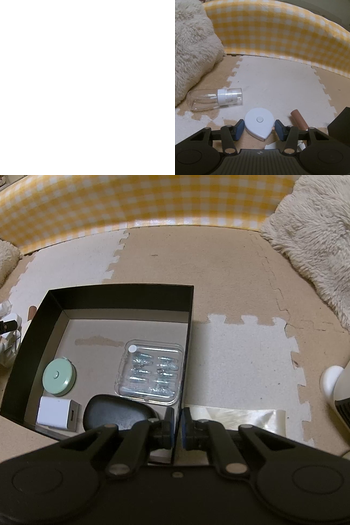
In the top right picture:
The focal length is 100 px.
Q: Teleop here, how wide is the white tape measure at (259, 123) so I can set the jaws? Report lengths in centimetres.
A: Something like 5.0 cm.
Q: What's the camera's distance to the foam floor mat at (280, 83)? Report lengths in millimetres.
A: Roughly 260 mm from the viewpoint.
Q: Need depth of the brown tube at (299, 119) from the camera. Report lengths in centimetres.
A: The brown tube at (299, 119) sits about 16.4 cm away.
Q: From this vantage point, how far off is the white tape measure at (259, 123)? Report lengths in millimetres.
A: Looks like 160 mm.
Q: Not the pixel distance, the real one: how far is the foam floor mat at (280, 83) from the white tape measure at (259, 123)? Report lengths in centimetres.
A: Around 13.9 cm.
